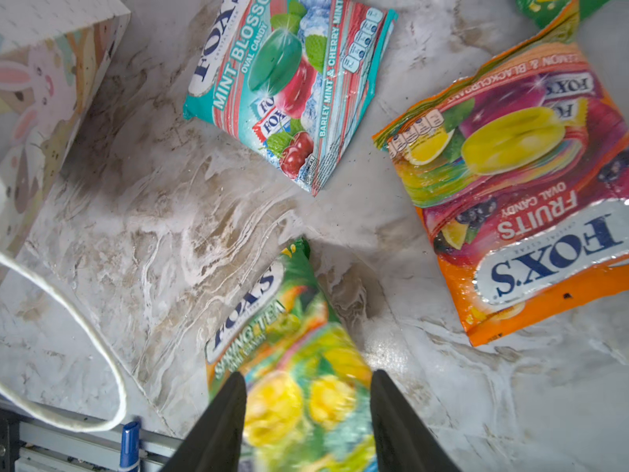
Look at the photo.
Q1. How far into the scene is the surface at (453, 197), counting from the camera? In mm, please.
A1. around 172 millimeters

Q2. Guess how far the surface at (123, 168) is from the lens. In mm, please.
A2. around 272 millimeters

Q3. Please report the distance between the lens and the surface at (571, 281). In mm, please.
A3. around 172 millimeters

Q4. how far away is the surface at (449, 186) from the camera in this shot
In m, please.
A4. around 0.171 meters

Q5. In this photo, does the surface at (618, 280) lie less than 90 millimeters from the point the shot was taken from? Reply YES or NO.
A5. NO

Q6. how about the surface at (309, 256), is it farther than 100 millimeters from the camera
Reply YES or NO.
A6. YES

